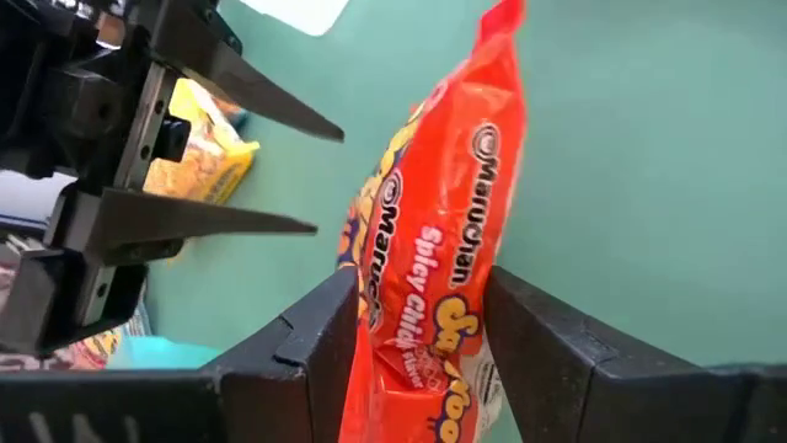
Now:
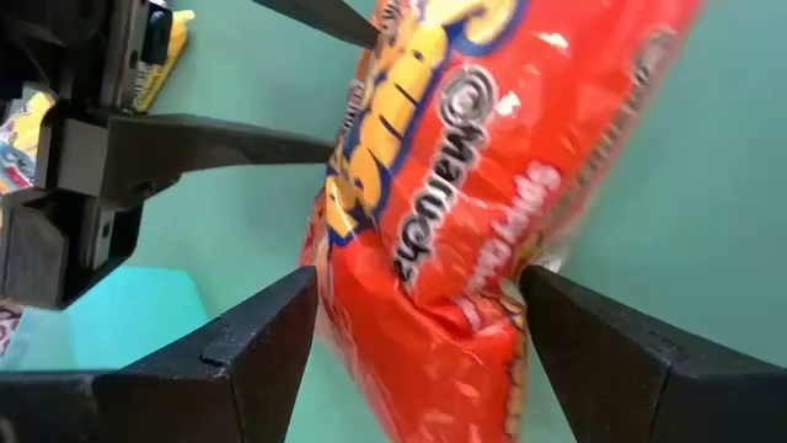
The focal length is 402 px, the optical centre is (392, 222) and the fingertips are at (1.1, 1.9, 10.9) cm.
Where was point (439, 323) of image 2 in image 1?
[387, 370]
